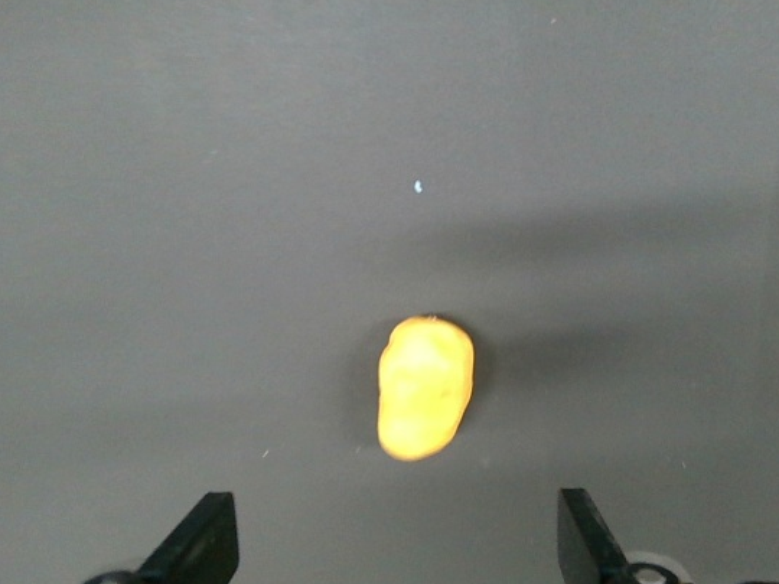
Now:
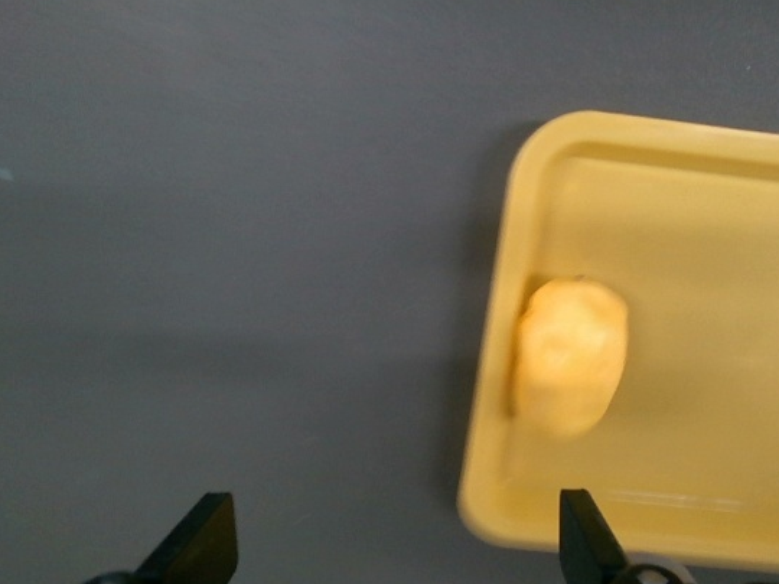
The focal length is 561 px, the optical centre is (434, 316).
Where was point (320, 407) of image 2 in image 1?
[706, 352]
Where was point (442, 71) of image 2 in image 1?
out of view
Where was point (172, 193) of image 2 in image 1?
[575, 175]
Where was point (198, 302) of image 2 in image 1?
[595, 273]
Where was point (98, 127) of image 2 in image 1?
[510, 127]
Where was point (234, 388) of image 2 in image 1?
[625, 350]
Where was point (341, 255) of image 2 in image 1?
[729, 203]
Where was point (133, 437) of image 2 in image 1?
[528, 417]
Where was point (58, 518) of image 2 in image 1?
[452, 511]
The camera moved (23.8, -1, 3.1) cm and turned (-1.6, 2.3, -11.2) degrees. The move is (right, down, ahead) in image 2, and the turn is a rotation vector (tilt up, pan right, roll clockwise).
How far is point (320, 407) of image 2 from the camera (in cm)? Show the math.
In image 1: (706, 352)
Lens distortion: small
Corrected for the turn = (706, 352) rotated by (1.6, -2.3, 11.2) degrees = (668, 385)
Shift in x = 668 - 320 = 348 px
Pixels from centre = 668 - 434 = 234 px
Depth = (focal length * move right - pixels from centre * move ahead) / shift = (561 * 23.8 - 234 * 3.1) / 348 = (13351.8 - 725.4) / 348 = 12626.4 / 348 = 36.3 cm
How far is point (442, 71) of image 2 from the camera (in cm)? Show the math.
In image 1: out of view, so can't triangulate
Depth: about 29.0 cm
